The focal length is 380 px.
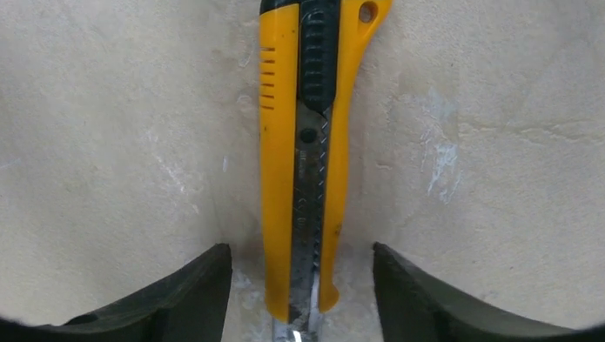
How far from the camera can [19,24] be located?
12.0 cm

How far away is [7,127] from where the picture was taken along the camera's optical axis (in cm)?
13.0

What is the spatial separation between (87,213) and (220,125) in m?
0.06

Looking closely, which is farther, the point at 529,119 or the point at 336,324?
the point at 336,324

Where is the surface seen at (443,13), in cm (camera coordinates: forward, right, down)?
(12.4, 4.6, -5.1)

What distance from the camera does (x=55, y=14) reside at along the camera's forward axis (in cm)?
11.9

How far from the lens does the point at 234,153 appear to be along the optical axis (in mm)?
136

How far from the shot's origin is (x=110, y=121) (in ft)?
0.43

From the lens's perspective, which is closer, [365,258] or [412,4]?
[412,4]

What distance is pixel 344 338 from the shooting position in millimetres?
166

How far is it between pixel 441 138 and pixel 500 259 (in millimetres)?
62

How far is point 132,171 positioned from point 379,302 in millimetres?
100

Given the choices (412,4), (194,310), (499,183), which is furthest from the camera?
(499,183)

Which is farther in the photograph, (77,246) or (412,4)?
(77,246)

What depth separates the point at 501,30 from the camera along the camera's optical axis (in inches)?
4.97

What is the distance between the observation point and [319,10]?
4.23 inches

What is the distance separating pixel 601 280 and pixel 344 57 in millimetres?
154

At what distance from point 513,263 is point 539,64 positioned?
0.265 feet

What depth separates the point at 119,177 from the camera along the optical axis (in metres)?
0.14

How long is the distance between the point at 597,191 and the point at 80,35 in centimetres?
19.7

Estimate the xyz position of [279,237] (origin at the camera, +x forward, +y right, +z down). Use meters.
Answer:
(0.130, -0.008, 0.023)

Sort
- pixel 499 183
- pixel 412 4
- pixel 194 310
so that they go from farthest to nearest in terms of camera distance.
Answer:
pixel 499 183 → pixel 412 4 → pixel 194 310

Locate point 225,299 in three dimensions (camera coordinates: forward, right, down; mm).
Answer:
(131, -27, 45)
